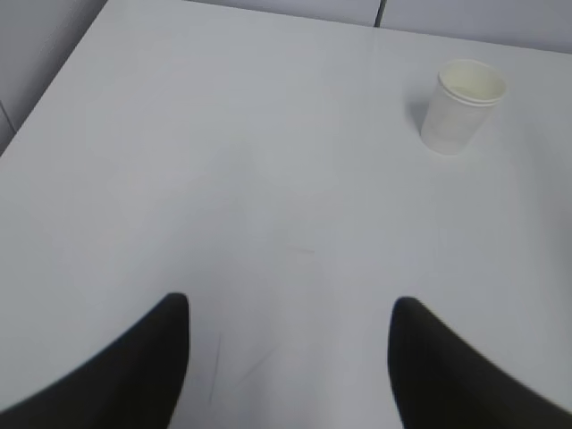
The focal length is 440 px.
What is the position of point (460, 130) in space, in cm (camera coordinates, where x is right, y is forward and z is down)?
(18.8, 47.6, -7.5)

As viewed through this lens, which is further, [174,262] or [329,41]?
[329,41]

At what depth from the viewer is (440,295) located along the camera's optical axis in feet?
1.290

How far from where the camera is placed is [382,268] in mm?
406

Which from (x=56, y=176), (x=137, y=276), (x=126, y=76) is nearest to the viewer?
(x=137, y=276)

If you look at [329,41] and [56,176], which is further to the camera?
[329,41]

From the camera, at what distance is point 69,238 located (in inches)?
15.63

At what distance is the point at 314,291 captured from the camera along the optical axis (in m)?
0.385

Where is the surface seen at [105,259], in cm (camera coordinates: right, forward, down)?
(-15.8, 38.7, 5.2)

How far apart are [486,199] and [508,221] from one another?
1.23 inches

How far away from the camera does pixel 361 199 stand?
45.5cm

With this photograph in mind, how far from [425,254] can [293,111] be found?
231 millimetres

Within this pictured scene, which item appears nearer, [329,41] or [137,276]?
[137,276]

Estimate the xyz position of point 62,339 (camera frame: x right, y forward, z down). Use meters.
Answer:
(-0.172, 0.341, 0.107)

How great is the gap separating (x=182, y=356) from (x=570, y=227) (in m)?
0.469

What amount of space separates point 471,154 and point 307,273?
10.12 inches

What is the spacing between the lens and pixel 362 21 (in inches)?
26.62

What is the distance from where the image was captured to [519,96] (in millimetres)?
589

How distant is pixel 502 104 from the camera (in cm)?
57.6

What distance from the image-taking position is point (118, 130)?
19.12 inches

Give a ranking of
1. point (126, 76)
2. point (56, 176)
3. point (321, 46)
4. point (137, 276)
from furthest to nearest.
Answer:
point (321, 46)
point (126, 76)
point (56, 176)
point (137, 276)

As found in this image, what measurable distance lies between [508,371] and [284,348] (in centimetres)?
18.1

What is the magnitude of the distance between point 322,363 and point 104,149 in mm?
310
